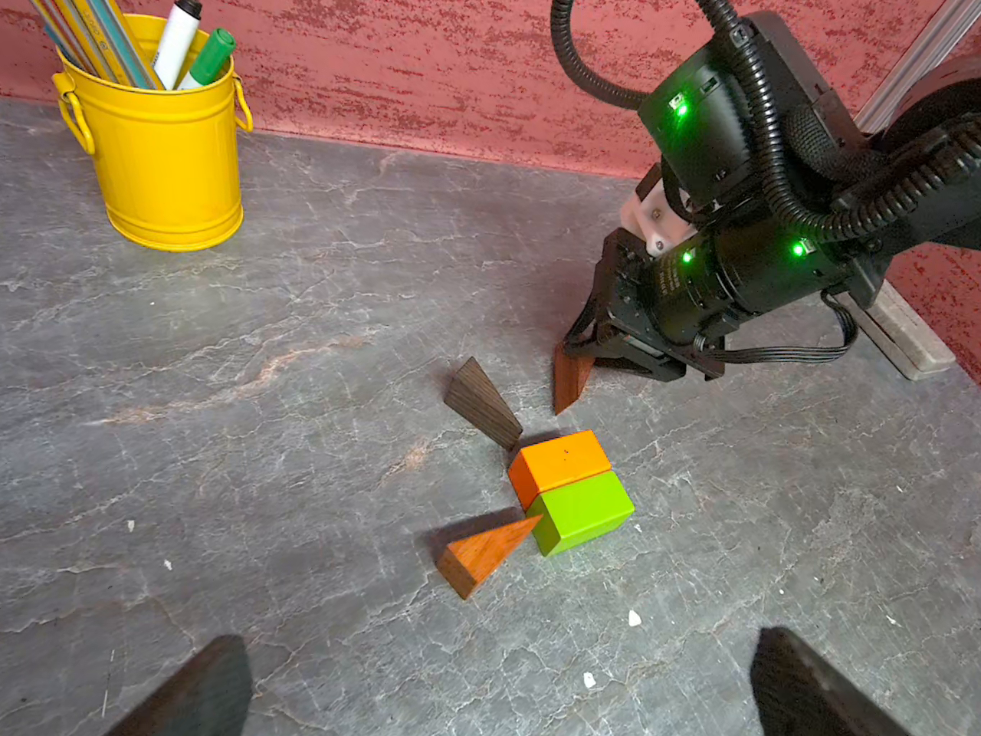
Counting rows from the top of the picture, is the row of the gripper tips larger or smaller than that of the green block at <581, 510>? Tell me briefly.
The row number is larger for the gripper tips.
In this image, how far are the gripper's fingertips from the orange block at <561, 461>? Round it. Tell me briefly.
About 25 cm from the orange block at <561, 461>.
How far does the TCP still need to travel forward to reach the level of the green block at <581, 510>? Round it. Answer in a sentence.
The green block at <581, 510> is 19 cm ahead.
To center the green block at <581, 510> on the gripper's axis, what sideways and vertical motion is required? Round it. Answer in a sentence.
It's 5 cm right and 13 cm down.
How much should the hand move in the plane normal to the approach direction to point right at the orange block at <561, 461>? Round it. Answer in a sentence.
It's 4 cm right and 12 cm down.
